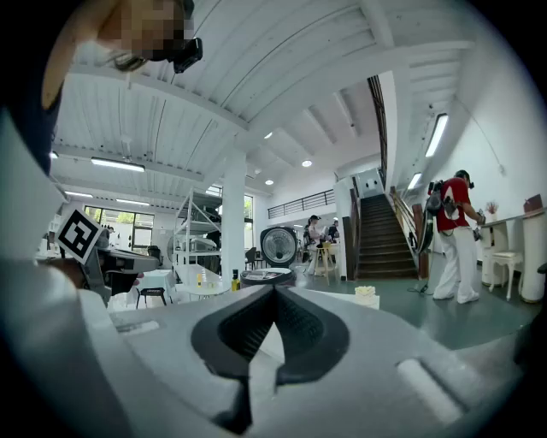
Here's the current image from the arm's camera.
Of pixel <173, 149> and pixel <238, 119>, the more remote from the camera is pixel <173, 149>.
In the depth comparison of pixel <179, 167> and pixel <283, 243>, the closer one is pixel <283, 243>.
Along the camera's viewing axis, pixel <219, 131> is 179cm out.
